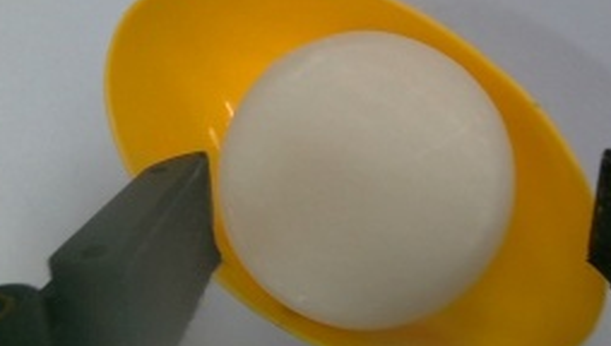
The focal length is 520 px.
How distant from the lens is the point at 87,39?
0.655ft

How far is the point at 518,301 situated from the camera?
0.352ft

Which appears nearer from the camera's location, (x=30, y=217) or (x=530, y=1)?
(x=530, y=1)

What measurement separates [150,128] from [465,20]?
0.345 feet

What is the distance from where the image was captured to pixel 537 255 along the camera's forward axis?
4.17 inches

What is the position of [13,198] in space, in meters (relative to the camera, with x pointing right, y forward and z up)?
(-0.105, 0.201, -0.009)

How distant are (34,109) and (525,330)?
183 millimetres

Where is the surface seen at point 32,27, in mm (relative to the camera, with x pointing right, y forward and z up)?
(-102, 205, 55)

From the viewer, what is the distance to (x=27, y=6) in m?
0.207

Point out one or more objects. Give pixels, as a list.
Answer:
- white ball [366,176]

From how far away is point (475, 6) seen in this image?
0.549ft

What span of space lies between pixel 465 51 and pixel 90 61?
14.3 centimetres

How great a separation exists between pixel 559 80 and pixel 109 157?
15.7 centimetres

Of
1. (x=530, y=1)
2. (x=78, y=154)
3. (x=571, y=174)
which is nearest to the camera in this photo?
(x=571, y=174)

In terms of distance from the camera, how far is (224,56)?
14.7cm

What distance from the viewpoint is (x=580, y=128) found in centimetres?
15.7

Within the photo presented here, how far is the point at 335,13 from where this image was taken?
0.131 meters

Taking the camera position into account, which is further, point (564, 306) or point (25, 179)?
point (25, 179)
